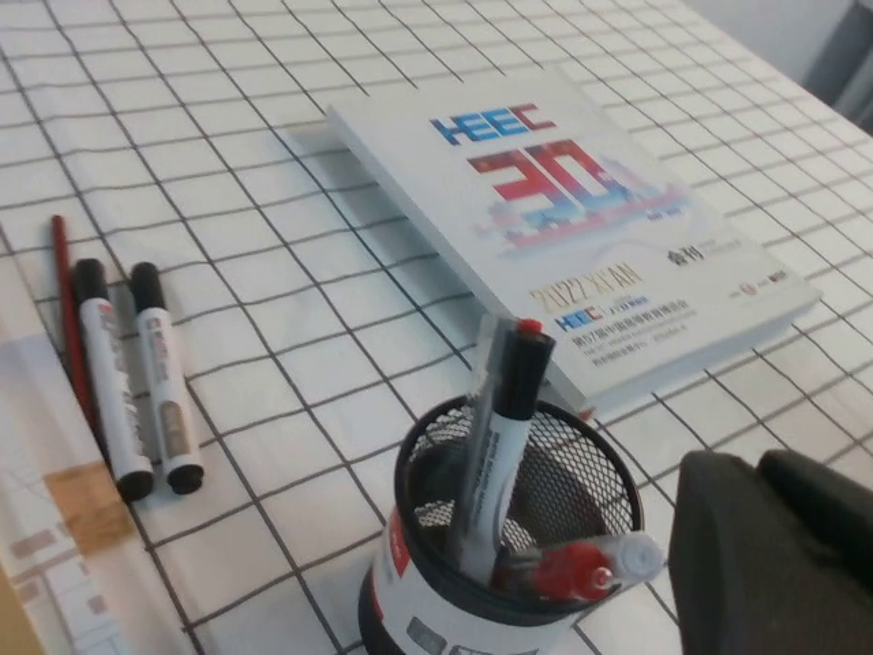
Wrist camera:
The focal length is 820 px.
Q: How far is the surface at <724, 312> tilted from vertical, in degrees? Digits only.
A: 89
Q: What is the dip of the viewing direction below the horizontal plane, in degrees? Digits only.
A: 43
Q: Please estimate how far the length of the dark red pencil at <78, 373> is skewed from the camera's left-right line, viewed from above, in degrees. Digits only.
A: 68
